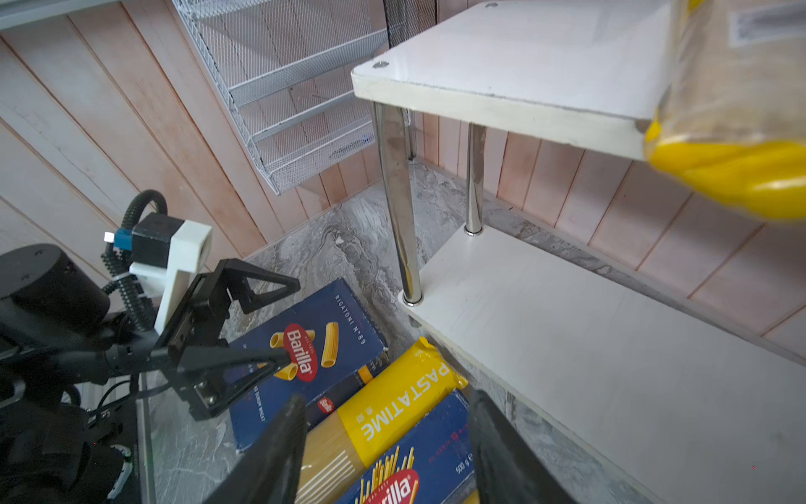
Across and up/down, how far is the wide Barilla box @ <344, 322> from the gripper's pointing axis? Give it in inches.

Left by 2.0 in; down by 7.1 in.

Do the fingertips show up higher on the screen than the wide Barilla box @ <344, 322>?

No.

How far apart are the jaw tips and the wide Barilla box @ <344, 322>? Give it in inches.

12.3 in.

